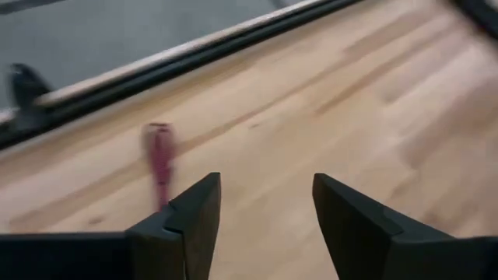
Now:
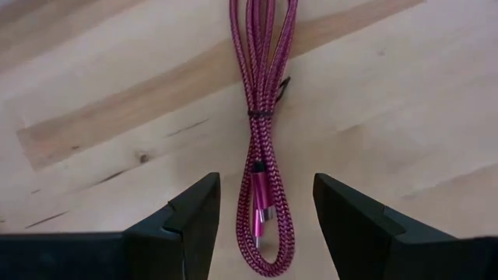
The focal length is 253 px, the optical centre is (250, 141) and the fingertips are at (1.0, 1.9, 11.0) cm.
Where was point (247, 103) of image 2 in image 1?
[156, 179]
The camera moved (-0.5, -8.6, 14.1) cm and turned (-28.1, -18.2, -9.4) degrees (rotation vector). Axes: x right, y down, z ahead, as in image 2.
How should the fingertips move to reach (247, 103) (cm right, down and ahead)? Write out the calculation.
Same point in image 1: (156, 179)
Lens distortion: small
Corrected for the turn = (156, 179) rotated by (28.1, 18.2, 9.4) degrees = (244, 43)
Shift in y = 43 - 103 = -60 px
Pixels from centre = 43 - 141 = -98 px
Depth = (focal length * move down - pixels from centre * move ahead) / shift = (253 * (-8.6) - (-98) * 14.1) / (-60) = (-2175.8 - (-1381.8)) / (-60) = -794 / (-60) = 13.2 cm
Right of the camera = (x - centre x) * depth / focal length = (247 - 250) * 13.2 / 253 = -0.2 cm
Down from the camera = (y - centre y) * depth / focal length = (103 - 141) * 13.2 / 253 = -2.0 cm
Offset = (right, down, depth) - fingertips = (-0.2, -2.0, 13.2) - (1.0, 1.9, 11.0) = (-1.2, -3.9, 2.2) cm
If I closed now, would that point be between the fingertips? no
